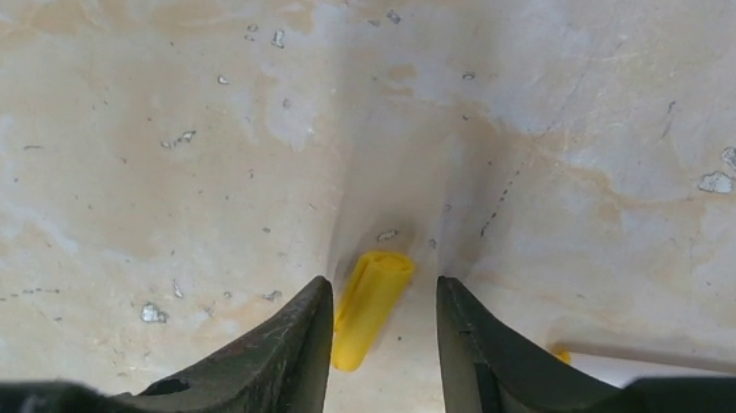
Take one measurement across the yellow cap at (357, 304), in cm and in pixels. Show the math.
True size ≈ 1.4 cm
Edges: (342, 297), (386, 319)
Size in the image = √((386 − 342)² + (319 − 297)²) = 49 px
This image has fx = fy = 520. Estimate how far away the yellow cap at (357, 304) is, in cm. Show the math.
Depth = focal length × true size ÷ size in the image = 520 × 1.4 ÷ 49 = 14.9 cm
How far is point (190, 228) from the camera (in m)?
0.151
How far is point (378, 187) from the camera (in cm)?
13.9
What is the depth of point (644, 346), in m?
0.153
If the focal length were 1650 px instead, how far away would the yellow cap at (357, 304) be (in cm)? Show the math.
Depth = focal length × true size ÷ size in the image = 1650 × 1.4 ÷ 49 = 47.1 cm
